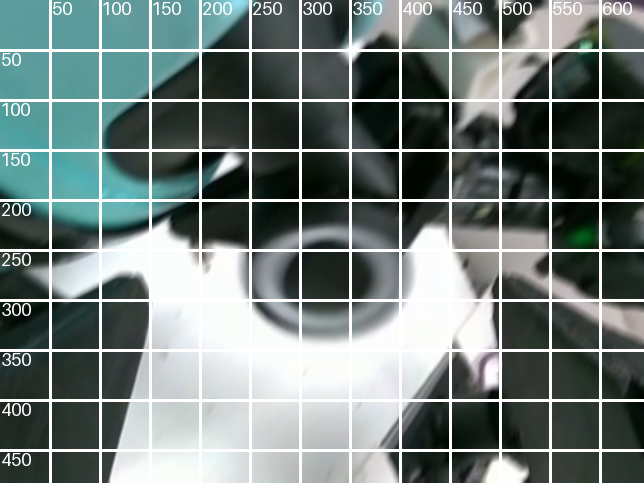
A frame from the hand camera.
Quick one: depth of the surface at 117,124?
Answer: 0.151 m.
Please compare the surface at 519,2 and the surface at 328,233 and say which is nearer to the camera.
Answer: The surface at 328,233.
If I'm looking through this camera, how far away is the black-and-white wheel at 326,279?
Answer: 0.204 m.
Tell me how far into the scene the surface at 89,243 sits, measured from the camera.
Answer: 0.199 m.
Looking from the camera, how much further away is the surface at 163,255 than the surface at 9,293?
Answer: 0.133 m.
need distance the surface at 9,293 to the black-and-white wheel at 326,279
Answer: 0.151 m.
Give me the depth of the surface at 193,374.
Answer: 0.390 m.
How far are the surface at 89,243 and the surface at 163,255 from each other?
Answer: 0.206 m.
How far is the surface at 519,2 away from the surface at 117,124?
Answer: 0.160 m.
